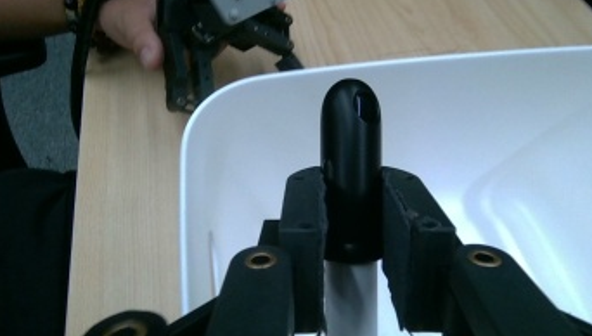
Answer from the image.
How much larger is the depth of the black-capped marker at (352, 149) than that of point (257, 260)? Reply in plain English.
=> The black-capped marker at (352, 149) is farther by 2.5cm.
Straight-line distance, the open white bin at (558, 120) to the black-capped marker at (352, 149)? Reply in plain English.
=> That's roughly 20.5cm.
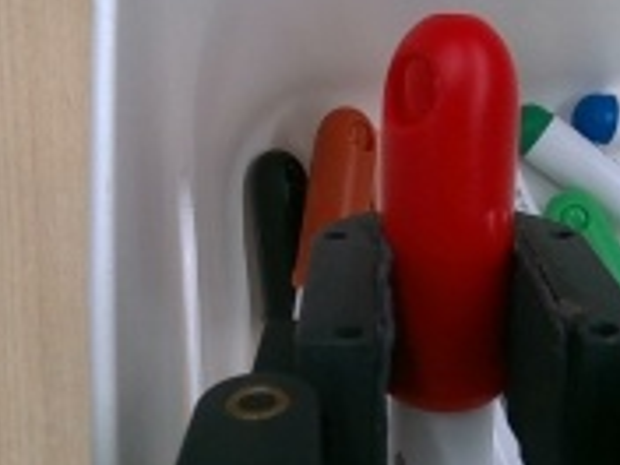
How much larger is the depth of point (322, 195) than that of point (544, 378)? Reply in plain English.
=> Point (322, 195) is farther by 10.7cm.
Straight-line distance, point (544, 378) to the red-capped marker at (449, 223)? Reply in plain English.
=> That's roughly 2.2cm.
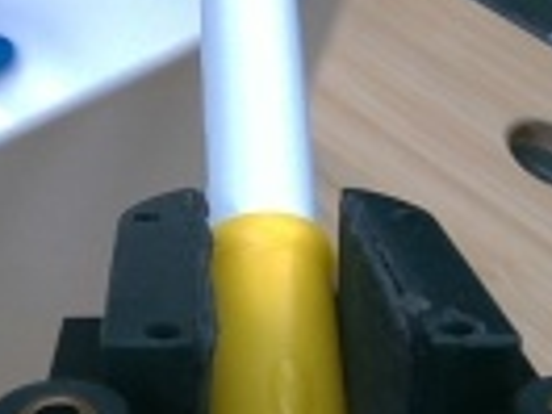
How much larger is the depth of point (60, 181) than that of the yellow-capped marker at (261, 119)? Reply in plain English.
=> Point (60, 181) is farther by 6.7cm.
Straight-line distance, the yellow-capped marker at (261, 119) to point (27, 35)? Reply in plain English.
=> That's roughly 27.9cm.
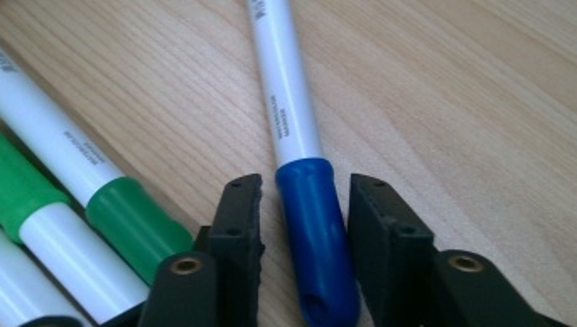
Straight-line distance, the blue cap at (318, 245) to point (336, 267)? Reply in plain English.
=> That's roughly 0.6cm.
